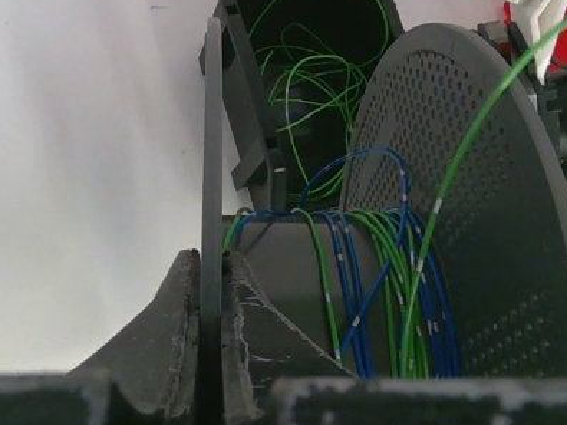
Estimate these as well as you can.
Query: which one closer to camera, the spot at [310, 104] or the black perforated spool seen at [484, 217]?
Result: The black perforated spool seen at [484, 217] is the nearer one.
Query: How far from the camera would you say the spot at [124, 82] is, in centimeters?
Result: Depth: 42.5 cm.
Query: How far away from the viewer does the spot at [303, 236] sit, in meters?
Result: Close to 0.189 m.
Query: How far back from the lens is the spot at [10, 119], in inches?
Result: That's 15.4 in.
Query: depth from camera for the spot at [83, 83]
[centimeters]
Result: Estimated at 41.6 cm.
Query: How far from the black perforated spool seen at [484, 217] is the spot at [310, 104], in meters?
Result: Best guess: 0.295 m.
